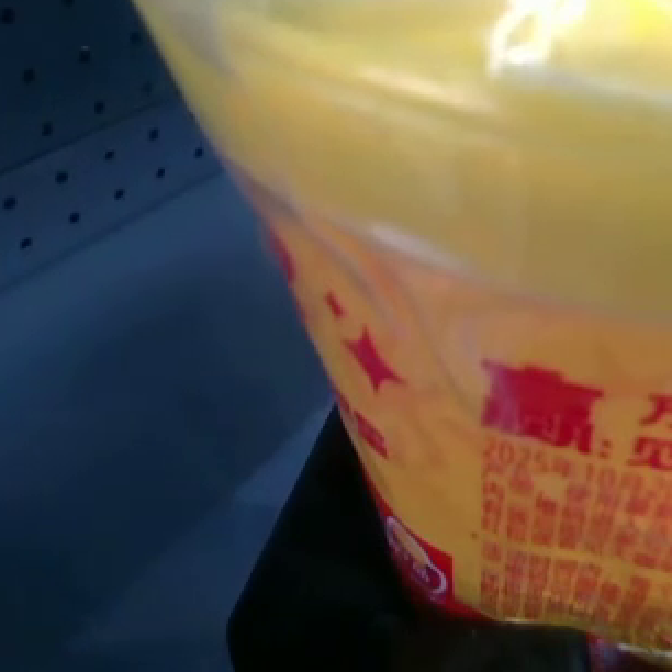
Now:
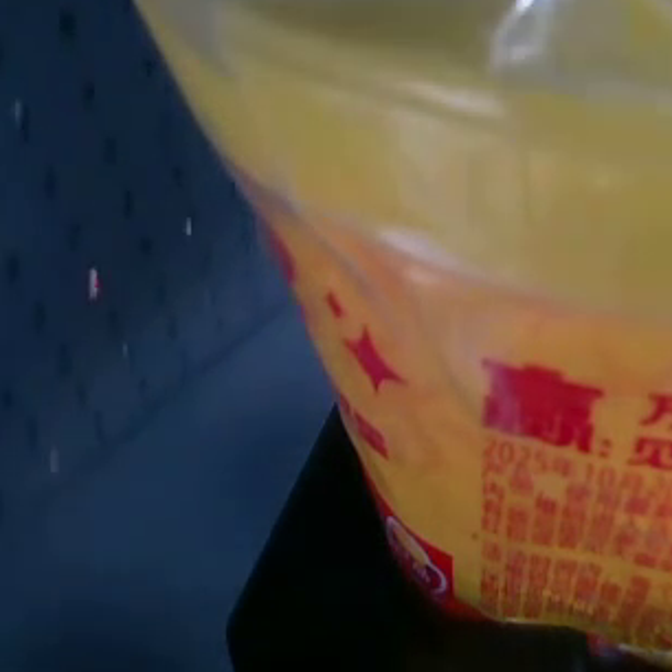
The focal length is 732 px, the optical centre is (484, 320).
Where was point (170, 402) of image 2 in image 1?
[57, 256]
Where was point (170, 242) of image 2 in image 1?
[59, 66]
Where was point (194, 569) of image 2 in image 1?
[63, 412]
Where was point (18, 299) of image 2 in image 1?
out of view
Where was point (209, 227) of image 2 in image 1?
[106, 63]
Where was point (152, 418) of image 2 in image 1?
[36, 269]
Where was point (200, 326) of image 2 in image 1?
[94, 176]
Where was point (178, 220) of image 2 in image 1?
[70, 44]
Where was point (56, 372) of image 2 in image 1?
out of view
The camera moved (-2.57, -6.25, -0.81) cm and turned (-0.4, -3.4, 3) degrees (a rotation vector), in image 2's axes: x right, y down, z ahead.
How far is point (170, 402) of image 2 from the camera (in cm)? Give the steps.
Match in image 1: (57, 256)
Lens distortion: small
Corrected for the turn = (57, 256) rotated by (0.4, 3.4, -3) degrees = (110, 274)
Disparity in y = 274 - 402 = -128 px
Pixels from centre = 274 - 320 = -46 px
Depth = (focal length * move down - pixels from centre * move ahead) / disparity = (732 * (-6.25) - (-46) * (-0.81)) / (-128) = (-4575 - 37.26) / (-128) = -4612.26 / (-128) = 36.0 cm
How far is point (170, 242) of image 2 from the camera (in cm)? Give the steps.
Match in image 1: (59, 66)
Lens distortion: small
Corrected for the turn = (59, 66) rotated by (0.4, 3.4, -3) degrees = (102, 89)
Disparity in y = 89 - 242 = -153 px
Pixels from centre = 89 - 320 = -231 px
Depth = (focal length * move down - pixels from centre * move ahead) / disparity = (732 * (-6.25) - (-231) * (-0.81)) / (-153) = (-4575 - 187.11) / (-153) = -4762.11 / (-153) = 31.1 cm
